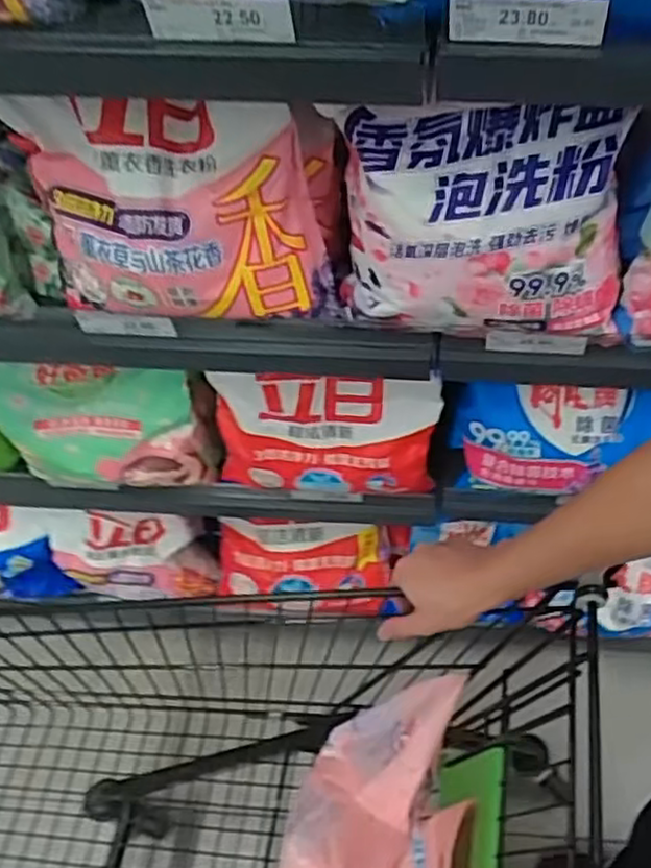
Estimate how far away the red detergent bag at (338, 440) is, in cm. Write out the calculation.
Opposite edges: (216, 422), (435, 431)
Physical size ≈ 28.5 cm
Size in pixels = √((435 - 216)² + (431 - 422)²) = 219 px
Focal length ≈ 760 px
Distance = focal length × physical size / size in pixels = 760 × 28.5 / 219 = 98.9 cm
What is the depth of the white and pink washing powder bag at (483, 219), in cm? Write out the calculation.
Opposite edges: (328, 113), (636, 113)
Physical size ≈ 28.3 cm
Size in pixels = 636 - 328 = 308 px
Distance = focal length × physical size / size in pixels = 760 × 28.3 / 308 = 69.8 cm
